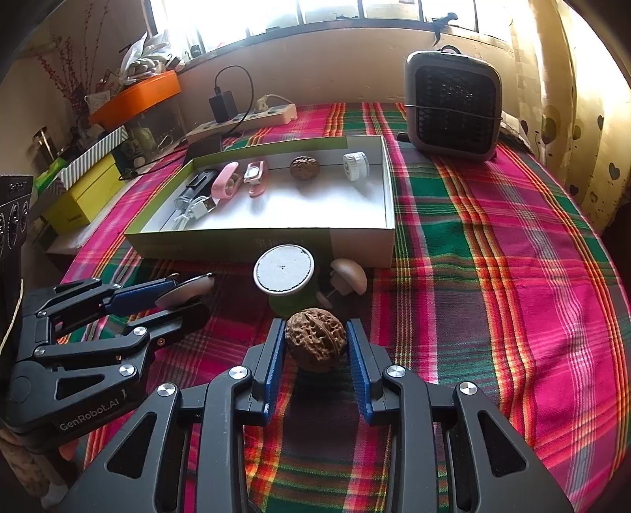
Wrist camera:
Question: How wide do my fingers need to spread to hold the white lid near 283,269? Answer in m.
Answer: Approximately 0.034 m

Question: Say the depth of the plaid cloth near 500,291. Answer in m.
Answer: Approximately 0.127 m

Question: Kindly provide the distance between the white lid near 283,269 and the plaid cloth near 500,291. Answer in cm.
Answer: Approximately 14.2 cm

